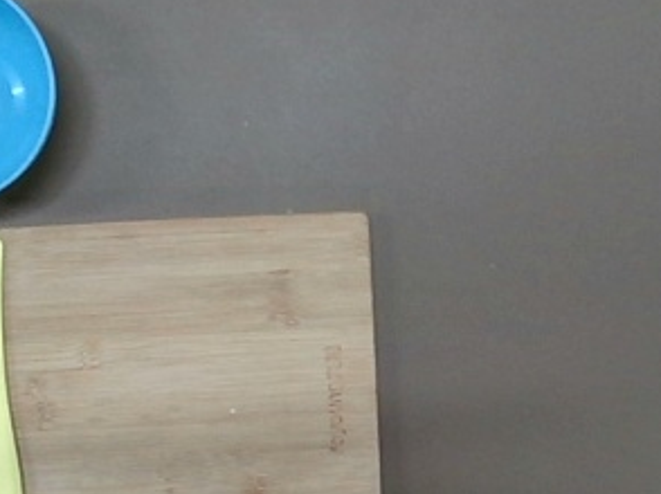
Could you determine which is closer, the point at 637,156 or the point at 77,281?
the point at 77,281

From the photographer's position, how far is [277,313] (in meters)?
0.549

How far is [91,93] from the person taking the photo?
552 millimetres

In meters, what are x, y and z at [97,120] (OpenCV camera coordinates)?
(-0.148, -0.081, 0.552)

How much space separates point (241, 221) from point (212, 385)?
0.105 m

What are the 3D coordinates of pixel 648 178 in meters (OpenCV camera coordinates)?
(0.208, -0.045, 0.576)

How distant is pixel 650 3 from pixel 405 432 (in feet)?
1.056

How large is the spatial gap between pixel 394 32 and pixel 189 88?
0.136m

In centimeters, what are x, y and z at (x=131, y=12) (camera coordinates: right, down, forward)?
(-12.6, -14.9, 55.3)

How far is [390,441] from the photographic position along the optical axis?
1.864ft

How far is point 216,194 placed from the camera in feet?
1.831

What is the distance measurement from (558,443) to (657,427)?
0.067 m

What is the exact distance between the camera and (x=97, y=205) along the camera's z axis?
553 millimetres

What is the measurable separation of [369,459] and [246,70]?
10.26 inches

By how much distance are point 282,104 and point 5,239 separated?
0.193 m

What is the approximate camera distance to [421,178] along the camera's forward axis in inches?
22.31

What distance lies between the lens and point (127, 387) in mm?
545

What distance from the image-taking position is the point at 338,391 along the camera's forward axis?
0.552m

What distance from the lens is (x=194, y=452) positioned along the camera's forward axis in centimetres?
54.9
